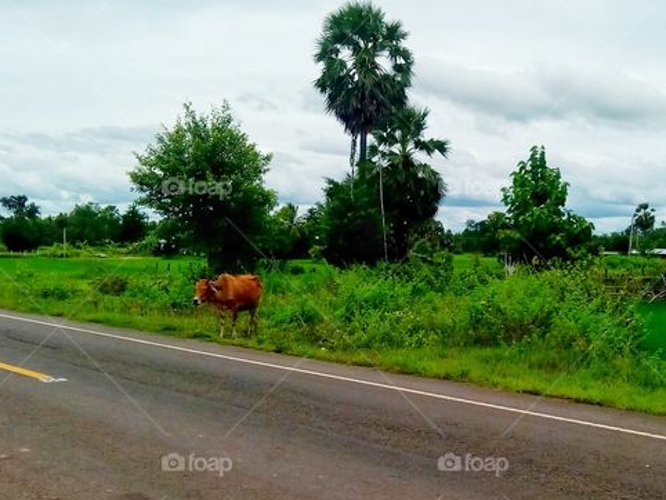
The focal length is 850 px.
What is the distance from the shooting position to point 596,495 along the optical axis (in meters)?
6.67

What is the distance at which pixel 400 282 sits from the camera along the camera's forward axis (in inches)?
825

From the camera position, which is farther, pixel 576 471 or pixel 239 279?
pixel 239 279

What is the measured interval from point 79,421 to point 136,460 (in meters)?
1.97

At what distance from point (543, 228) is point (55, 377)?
29364mm

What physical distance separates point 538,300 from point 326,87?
31.8m

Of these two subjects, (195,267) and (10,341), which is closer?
(10,341)

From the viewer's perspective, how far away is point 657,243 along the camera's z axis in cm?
6578

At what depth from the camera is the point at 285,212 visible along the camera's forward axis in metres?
32.3

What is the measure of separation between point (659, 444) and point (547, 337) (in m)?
7.07

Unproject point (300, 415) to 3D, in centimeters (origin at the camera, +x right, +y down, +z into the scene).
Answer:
(-36, 195, 1015)

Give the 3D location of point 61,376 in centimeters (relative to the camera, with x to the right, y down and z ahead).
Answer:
(-391, 186, 1305)

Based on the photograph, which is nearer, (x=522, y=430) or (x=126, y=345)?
(x=522, y=430)

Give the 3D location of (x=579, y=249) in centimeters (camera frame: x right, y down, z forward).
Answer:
(1118, -4, 3761)

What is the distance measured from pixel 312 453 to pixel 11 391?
17.4ft

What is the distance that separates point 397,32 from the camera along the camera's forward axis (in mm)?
46074

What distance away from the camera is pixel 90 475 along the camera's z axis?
24.9ft

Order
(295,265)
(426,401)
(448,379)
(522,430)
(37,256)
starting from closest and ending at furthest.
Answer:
(522,430) < (426,401) < (448,379) < (295,265) < (37,256)

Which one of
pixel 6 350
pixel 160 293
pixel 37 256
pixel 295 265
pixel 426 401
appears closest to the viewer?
pixel 426 401

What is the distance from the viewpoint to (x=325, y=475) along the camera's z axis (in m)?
7.41

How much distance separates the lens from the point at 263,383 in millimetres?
12477

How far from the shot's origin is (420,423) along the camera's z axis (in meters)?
9.63

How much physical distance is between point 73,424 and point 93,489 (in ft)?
8.60
